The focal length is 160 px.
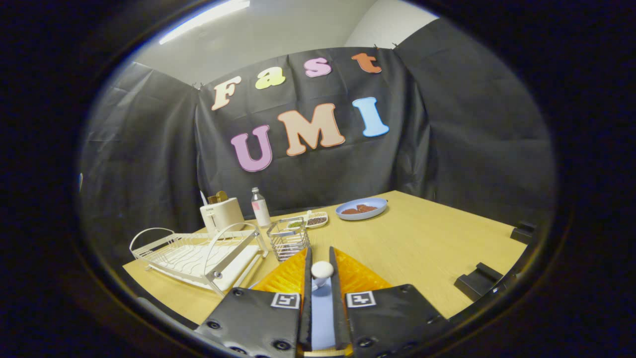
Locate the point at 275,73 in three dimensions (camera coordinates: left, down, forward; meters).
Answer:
(0.351, -0.957, 0.900)

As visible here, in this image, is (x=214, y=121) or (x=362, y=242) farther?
(x=214, y=121)

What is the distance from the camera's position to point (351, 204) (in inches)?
27.93

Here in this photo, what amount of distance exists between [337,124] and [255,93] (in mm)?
662

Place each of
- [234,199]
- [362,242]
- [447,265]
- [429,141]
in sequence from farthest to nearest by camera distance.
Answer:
[429,141] > [234,199] > [362,242] > [447,265]

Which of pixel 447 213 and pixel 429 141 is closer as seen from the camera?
pixel 447 213

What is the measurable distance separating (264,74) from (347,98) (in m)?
0.685

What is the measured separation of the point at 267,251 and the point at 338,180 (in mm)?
681

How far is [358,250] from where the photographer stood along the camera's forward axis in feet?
1.120

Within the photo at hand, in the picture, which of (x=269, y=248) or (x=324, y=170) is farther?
(x=324, y=170)

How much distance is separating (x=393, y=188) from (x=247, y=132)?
1031mm

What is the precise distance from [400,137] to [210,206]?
1064 millimetres

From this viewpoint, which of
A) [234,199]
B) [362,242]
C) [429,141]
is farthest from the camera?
[429,141]

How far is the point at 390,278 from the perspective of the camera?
214 millimetres

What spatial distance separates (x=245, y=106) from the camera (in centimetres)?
93.9

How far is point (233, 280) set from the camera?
23.8 centimetres

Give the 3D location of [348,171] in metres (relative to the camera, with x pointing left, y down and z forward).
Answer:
(-0.154, -0.098, 0.968)

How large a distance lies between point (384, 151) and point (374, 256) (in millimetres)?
775

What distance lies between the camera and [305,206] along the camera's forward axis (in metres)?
1.018

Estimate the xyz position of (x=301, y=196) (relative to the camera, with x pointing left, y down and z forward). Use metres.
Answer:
(0.131, 0.076, 1.008)

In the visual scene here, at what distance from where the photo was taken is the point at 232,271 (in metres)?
0.276

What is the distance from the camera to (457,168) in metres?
0.711

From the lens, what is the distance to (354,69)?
34.18 inches
